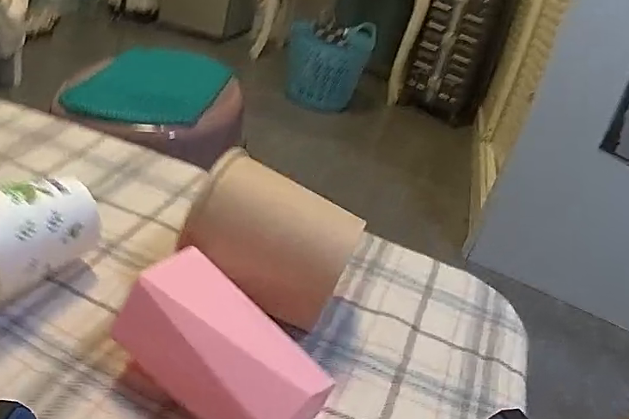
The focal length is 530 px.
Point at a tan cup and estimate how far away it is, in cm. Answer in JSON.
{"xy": [283, 241], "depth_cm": 27.8}
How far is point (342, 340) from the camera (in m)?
0.322
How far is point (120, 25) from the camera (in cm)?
263.4
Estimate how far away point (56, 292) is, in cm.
30.5
